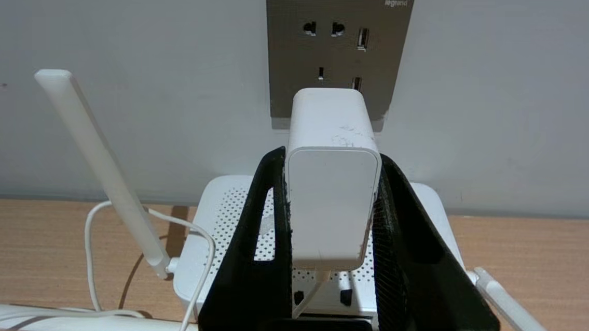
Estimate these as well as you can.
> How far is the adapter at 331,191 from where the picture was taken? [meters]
0.106m
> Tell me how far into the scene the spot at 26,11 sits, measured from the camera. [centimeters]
21.8cm
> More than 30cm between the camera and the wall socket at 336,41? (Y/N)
N
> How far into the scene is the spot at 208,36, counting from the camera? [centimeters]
22.1cm
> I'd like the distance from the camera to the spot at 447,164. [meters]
0.279m
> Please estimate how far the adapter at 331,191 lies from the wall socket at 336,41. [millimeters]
135mm
